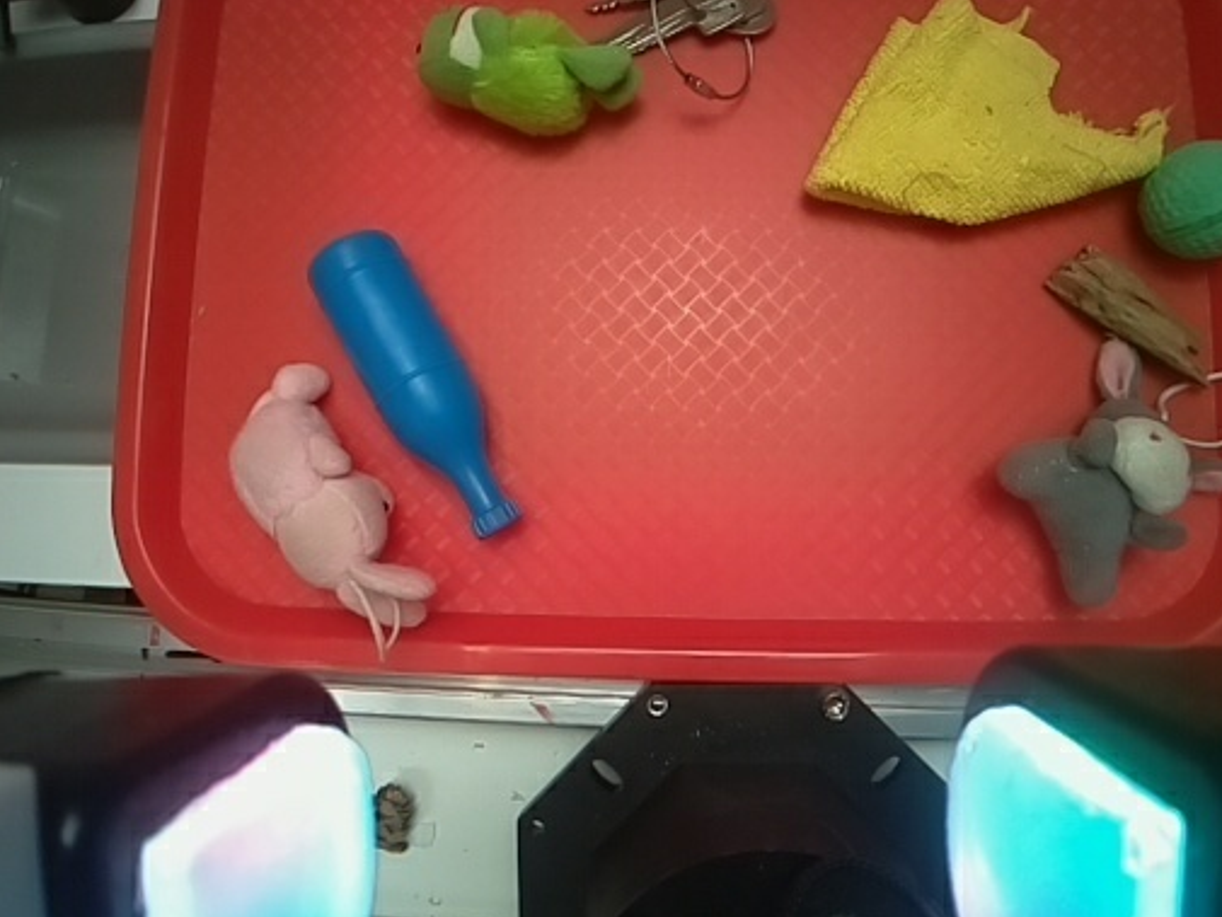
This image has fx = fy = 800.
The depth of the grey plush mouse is 260 millimeters.
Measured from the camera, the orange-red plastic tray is 285 millimeters away.
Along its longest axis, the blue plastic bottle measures 112 millimeters.
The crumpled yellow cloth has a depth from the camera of 275 millimeters.
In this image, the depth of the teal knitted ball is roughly 255 millimeters.
